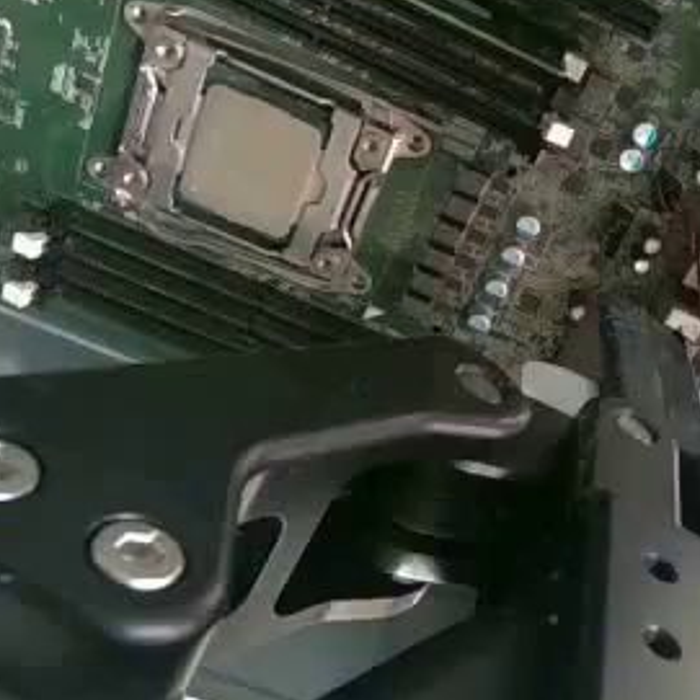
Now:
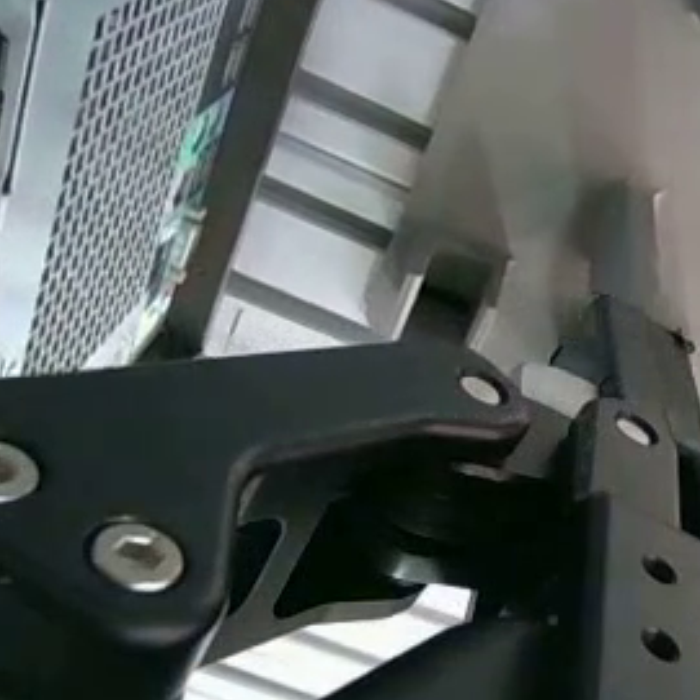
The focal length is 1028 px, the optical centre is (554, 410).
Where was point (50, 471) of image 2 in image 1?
on the gripper
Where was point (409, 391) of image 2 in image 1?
on the gripper
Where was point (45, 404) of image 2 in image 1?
on the gripper
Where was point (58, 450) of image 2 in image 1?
on the gripper
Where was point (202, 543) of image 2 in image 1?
on the gripper
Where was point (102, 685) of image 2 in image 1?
on the gripper
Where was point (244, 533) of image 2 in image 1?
on the gripper
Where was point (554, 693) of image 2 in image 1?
on the gripper
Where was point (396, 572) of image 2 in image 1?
on the gripper
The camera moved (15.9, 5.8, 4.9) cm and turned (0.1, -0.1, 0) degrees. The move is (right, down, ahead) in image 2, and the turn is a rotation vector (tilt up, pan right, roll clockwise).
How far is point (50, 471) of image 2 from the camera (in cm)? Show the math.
Same point in image 1: it moves with the camera, so can't triangulate
Depth ≈ 7.8 cm
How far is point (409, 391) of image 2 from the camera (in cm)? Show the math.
Same point in image 1: it moves with the camera, so can't triangulate
Depth ≈ 11.1 cm
